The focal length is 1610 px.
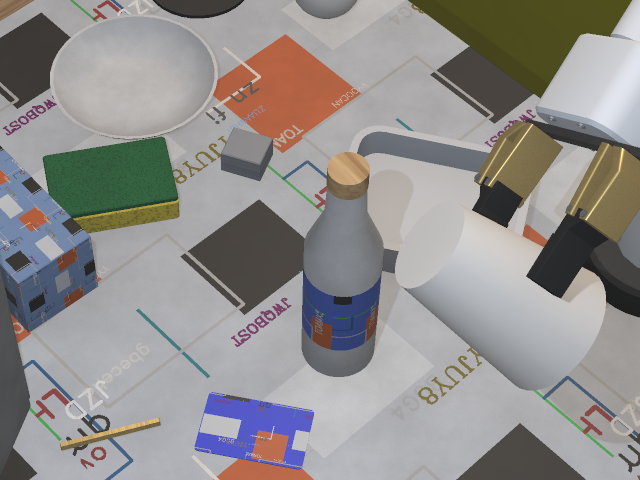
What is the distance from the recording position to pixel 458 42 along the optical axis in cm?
152.6

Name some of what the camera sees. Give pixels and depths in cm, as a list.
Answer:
- bottle [342, 274]: 119.0 cm
- cup [499, 295]: 94.2 cm

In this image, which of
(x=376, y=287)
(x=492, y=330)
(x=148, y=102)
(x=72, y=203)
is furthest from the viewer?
(x=148, y=102)

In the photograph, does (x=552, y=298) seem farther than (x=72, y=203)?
No

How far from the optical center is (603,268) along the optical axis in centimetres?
133.2

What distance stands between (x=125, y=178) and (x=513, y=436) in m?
0.40

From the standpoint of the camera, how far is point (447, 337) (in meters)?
1.33

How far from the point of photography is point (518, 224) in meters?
1.36

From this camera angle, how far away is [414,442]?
4.165ft

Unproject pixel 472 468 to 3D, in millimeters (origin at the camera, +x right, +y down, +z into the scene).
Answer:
(119, 178, 1257)

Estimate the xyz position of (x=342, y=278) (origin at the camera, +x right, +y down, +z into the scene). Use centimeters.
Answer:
(1.7, 2.8, 119.2)

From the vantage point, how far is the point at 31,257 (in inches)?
50.35

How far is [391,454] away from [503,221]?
0.31 m

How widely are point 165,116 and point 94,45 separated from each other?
0.336ft

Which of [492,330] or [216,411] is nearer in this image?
[492,330]

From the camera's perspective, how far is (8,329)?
1.18 m

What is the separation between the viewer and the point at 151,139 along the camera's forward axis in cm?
140.6

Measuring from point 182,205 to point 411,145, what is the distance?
0.682 ft
